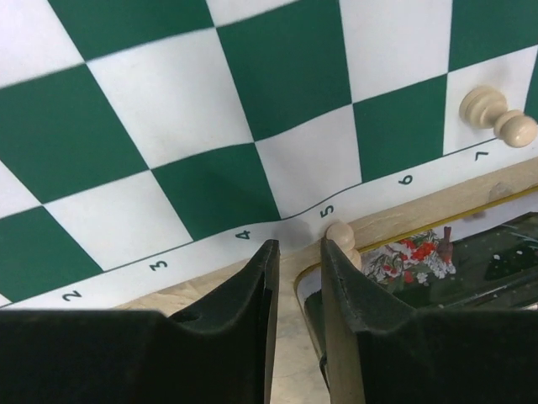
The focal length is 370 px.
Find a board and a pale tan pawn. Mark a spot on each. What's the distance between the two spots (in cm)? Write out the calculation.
Board: at (171, 130), depth ~ 11.6 cm
Pale tan pawn: at (486, 114), depth ~ 13.4 cm
Difference in the image plane ~ 11.0 cm
Depth difference = 13.4 - 11.6 = 1.8 cm
Distance = sqrt(difference in the image plane**2 + depth difference**2) = sqrt(11.0**2 + 1.8**2) = 11.1 cm
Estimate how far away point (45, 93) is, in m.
0.100
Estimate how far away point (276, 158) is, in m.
0.133
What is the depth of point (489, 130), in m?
0.153
